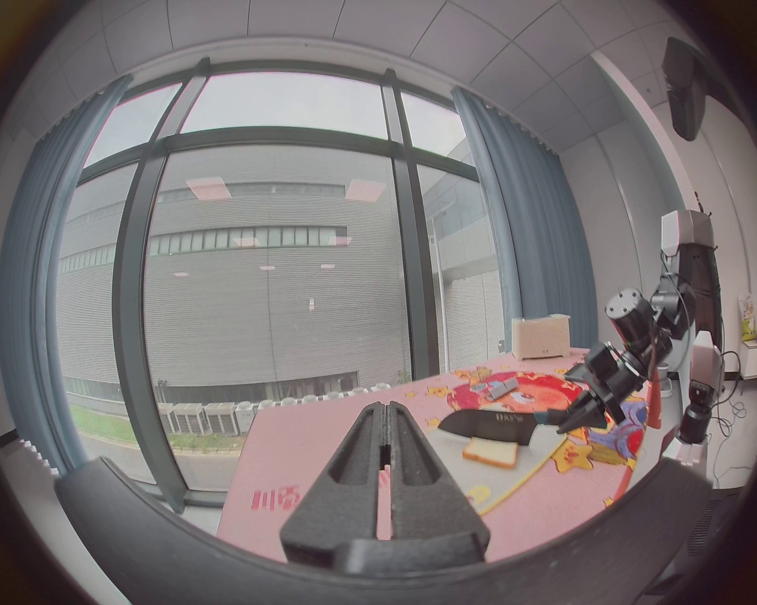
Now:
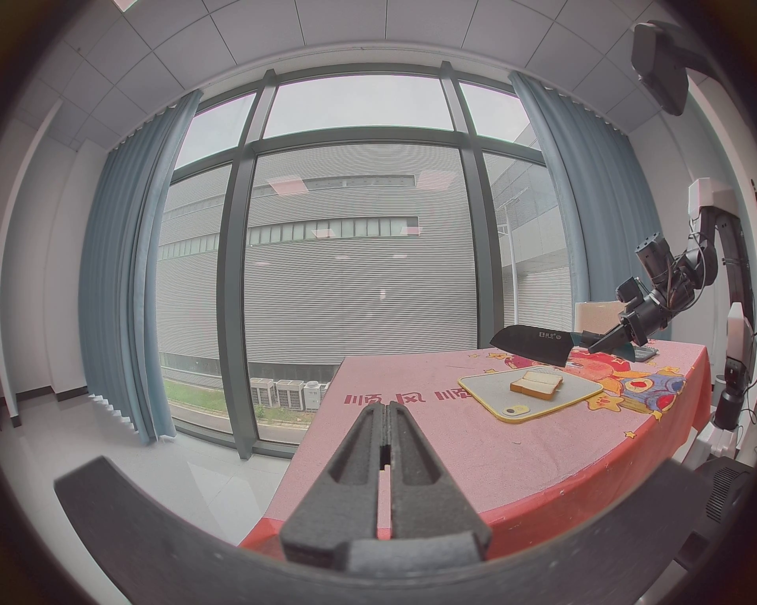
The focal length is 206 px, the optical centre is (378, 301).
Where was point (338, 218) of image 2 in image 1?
[265, 226]
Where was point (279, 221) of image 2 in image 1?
[200, 228]
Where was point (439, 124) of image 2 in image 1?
[375, 132]
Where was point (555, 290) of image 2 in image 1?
[482, 296]
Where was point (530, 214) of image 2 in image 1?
[459, 226]
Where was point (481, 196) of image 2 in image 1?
[411, 207]
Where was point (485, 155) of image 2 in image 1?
[419, 167]
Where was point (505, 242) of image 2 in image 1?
[433, 253]
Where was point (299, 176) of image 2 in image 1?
[222, 179]
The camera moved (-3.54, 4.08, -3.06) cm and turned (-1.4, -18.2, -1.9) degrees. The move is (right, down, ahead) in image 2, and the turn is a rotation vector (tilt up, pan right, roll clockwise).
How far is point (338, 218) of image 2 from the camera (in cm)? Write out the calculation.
Match in image 1: (265, 226)
Lens distortion: too large to triangulate
Depth by eye ≈ 114.3 cm
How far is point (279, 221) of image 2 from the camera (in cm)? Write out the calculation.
Match in image 1: (200, 228)
Lens distortion: too large to triangulate
Depth by eye ≈ 113.9 cm
